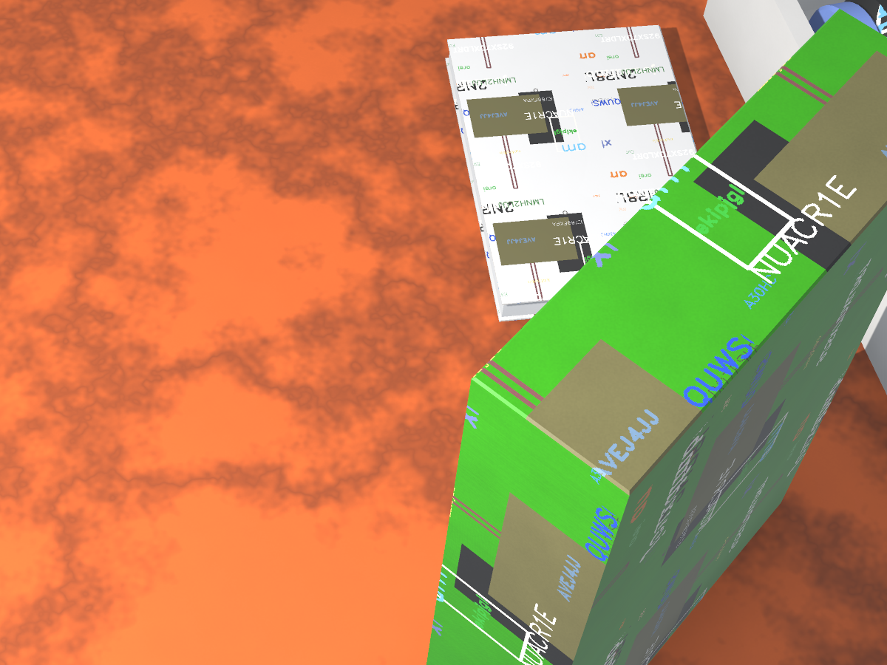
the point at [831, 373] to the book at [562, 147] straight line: 26.1 centimeters
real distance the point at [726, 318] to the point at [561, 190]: 37.5 centimeters
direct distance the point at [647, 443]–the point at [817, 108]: 14.1 centimeters
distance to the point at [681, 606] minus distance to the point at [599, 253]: 21.1 centimeters
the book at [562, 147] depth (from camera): 89.7 centimeters
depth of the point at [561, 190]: 88.1 centimeters
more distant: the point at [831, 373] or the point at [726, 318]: the point at [831, 373]
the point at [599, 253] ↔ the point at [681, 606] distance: 25.9 centimeters
